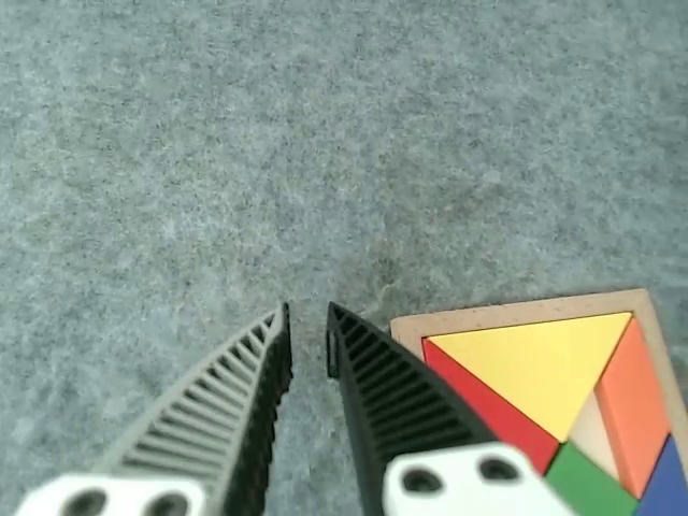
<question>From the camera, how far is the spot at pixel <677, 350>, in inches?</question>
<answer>Roughly 9.0in.</answer>
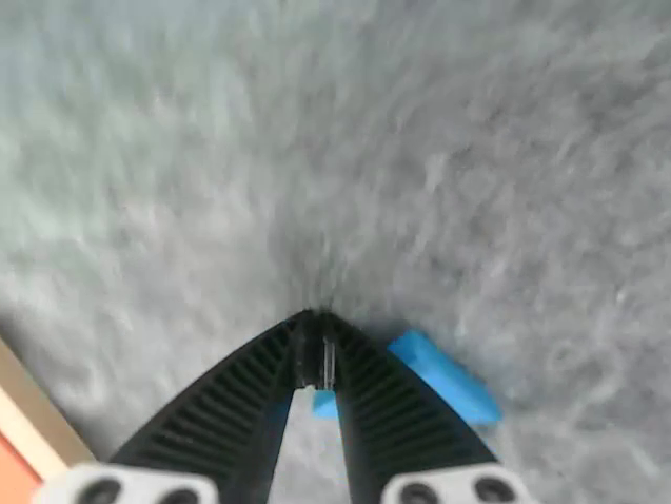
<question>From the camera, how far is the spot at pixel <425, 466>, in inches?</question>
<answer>Roughly 3.2in.</answer>
